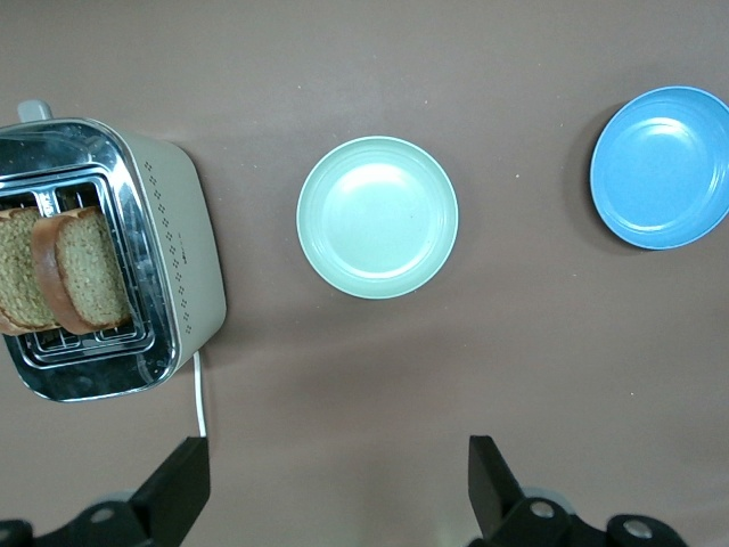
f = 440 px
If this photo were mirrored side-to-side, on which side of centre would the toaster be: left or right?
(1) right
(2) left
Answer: 1
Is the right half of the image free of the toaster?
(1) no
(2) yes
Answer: 2
